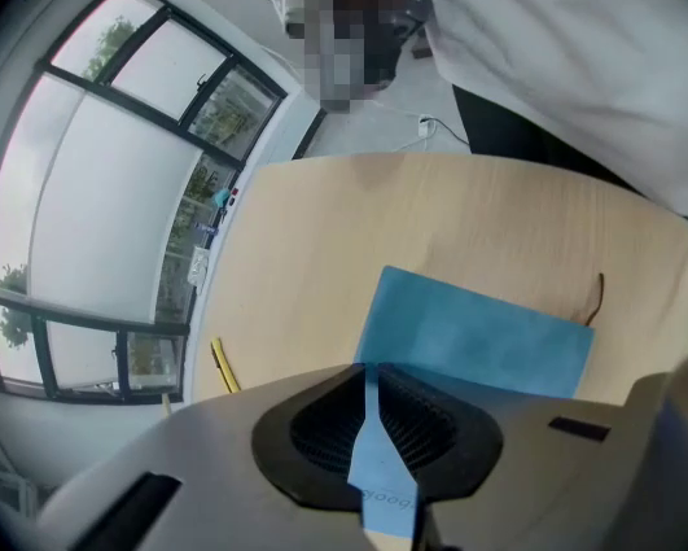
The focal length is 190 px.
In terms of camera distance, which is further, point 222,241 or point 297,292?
point 222,241

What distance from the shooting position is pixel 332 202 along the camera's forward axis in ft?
0.767

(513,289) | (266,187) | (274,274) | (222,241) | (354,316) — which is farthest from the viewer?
(222,241)

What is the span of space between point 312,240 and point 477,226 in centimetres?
18.1

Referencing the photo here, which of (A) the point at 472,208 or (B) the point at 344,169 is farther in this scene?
(B) the point at 344,169

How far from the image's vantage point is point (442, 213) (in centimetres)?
15.2

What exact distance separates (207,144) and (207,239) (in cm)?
82.7

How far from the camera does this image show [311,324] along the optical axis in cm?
21.4

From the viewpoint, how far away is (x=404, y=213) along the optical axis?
0.173 m

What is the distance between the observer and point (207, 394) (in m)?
0.367

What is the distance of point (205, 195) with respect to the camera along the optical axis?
152.3cm

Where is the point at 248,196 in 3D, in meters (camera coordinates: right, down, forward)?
(-0.217, -0.175, 0.403)

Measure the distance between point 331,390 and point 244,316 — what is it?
27.9cm

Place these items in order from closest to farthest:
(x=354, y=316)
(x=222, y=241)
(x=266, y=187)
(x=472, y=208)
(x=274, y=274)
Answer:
(x=472, y=208) < (x=354, y=316) < (x=274, y=274) < (x=266, y=187) < (x=222, y=241)

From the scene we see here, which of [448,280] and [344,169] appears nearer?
[448,280]

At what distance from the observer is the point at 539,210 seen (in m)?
0.103

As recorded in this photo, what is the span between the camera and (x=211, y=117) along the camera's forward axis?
127.5 cm

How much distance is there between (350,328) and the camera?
0.604 ft

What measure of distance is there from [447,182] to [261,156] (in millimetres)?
1840

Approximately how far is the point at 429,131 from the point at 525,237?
4.225 ft

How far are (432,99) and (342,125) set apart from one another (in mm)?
793

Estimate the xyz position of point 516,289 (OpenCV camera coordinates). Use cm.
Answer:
(12.0, 1.1, 10.7)

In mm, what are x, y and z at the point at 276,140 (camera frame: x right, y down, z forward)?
(-626, -1194, 1514)
